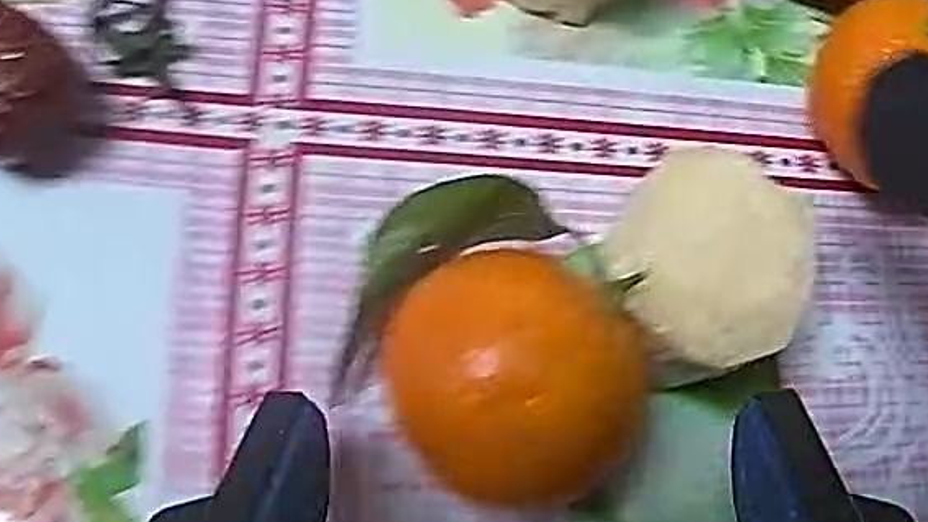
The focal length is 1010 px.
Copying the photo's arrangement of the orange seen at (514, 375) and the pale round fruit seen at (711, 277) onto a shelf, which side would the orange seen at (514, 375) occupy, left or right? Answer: left
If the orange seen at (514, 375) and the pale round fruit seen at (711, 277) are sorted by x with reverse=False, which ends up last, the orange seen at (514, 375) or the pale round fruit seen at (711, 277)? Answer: the pale round fruit
